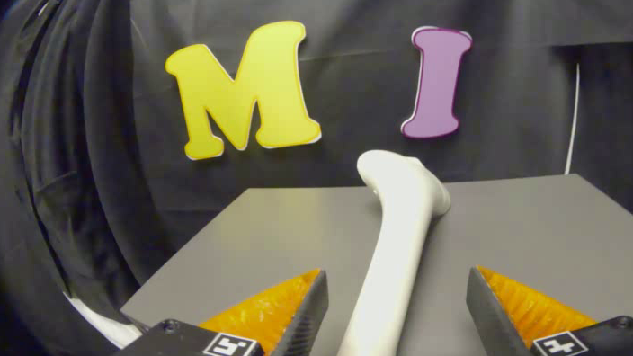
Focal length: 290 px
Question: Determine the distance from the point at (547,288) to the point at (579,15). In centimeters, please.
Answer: 55.0 cm

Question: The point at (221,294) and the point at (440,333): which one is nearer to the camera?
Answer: the point at (440,333)

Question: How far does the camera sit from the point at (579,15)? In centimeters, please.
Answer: 27.3 cm

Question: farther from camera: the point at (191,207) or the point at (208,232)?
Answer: the point at (191,207)

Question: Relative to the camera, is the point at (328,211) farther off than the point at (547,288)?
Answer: yes

